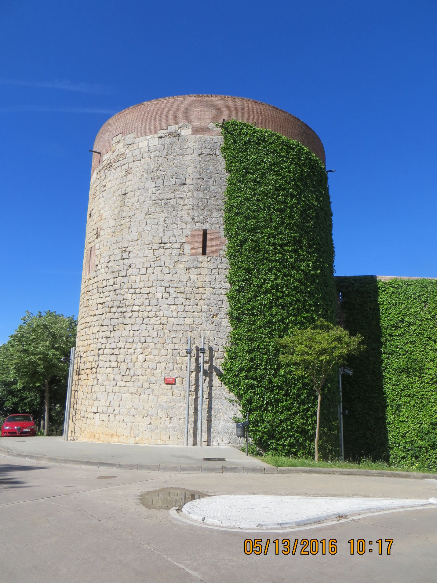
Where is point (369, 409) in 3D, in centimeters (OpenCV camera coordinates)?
(587, 461, 1730)

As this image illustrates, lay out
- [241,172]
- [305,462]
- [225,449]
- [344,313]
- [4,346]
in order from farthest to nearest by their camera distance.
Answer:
[4,346], [344,313], [241,172], [225,449], [305,462]

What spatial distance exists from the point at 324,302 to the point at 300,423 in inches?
171

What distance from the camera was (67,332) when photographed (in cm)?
2601

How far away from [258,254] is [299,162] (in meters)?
4.02

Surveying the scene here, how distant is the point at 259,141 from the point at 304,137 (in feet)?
7.68

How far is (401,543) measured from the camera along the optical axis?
15.6 feet

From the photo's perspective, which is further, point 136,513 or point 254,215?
point 254,215

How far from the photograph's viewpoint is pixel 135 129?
55.0 ft

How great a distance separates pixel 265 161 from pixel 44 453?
11.4m

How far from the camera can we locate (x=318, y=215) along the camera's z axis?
54.1ft

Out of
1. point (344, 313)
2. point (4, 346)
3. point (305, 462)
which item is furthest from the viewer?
point (4, 346)

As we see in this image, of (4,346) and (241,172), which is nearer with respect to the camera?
(241,172)

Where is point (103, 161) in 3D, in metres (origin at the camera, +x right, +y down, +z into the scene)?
(-4.49, -5.10, 17.59)

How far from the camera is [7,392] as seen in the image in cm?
3283

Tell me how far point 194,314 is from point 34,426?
12.5 metres

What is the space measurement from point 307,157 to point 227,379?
28.5 ft

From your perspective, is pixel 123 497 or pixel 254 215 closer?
pixel 123 497

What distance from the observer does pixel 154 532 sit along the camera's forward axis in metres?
4.90

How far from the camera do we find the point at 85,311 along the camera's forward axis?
16.7 metres

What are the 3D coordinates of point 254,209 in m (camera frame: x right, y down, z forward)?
(1.22, -2.78, 15.15)

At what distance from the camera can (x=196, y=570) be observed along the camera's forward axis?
383 cm

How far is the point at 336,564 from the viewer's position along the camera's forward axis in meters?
4.05
